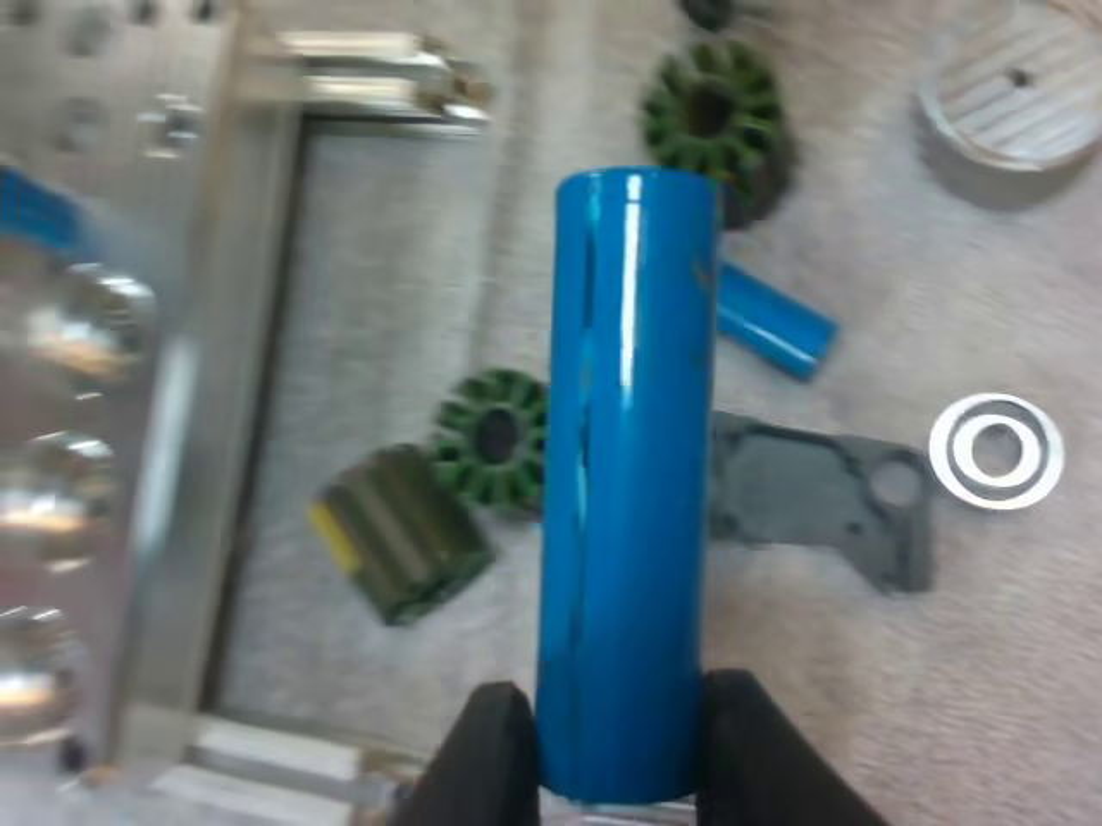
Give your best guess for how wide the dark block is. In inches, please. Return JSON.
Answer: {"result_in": 1.4}
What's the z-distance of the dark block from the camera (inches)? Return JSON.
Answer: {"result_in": 11.3}
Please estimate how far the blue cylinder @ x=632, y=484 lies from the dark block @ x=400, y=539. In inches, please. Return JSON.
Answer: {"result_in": 8.4}
